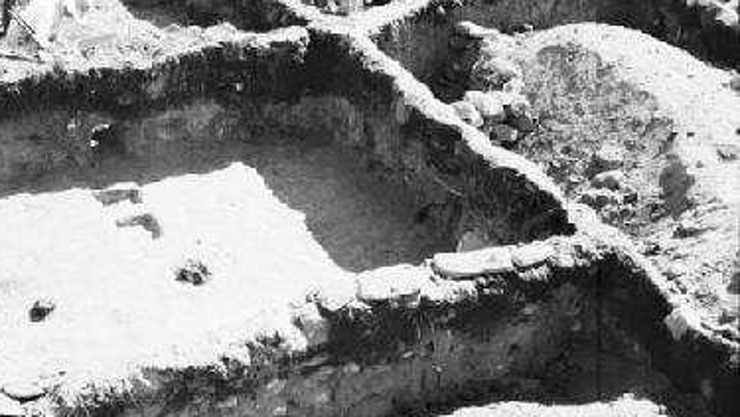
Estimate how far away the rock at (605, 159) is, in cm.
1058.2
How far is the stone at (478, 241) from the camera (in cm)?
974.2
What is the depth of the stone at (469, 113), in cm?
1104.7
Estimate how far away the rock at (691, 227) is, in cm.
921.1
